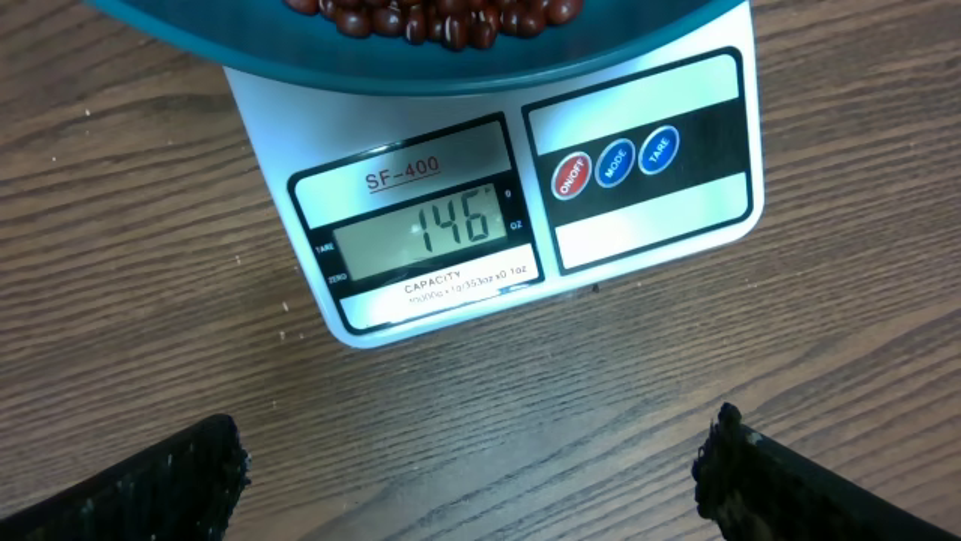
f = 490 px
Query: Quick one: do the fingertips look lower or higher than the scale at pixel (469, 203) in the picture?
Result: lower
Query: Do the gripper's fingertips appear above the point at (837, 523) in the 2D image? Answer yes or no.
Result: yes
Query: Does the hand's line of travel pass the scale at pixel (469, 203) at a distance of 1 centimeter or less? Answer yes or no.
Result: no
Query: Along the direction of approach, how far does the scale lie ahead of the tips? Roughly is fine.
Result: 8 centimeters
